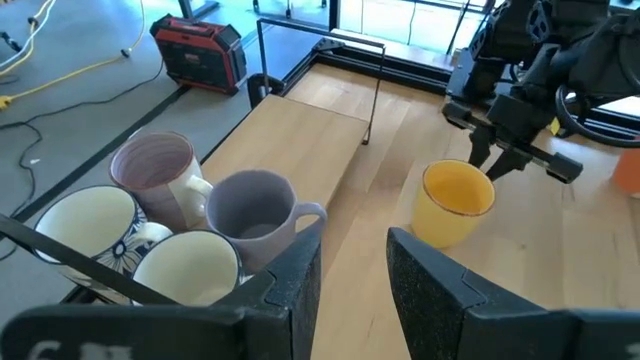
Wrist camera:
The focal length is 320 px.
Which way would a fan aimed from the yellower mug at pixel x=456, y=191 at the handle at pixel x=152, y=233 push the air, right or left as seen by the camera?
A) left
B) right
A) left
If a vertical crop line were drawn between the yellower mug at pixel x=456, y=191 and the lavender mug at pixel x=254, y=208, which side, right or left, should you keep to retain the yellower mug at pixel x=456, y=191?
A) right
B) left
A) right
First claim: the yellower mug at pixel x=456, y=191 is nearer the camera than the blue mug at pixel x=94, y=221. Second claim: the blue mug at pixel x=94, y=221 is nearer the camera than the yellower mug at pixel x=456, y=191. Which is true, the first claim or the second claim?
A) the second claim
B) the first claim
A) the second claim
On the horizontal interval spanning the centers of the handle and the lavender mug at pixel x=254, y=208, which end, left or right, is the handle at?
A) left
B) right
A) left
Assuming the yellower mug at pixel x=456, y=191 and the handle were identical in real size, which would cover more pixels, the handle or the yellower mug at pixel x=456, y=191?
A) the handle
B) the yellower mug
A) the handle
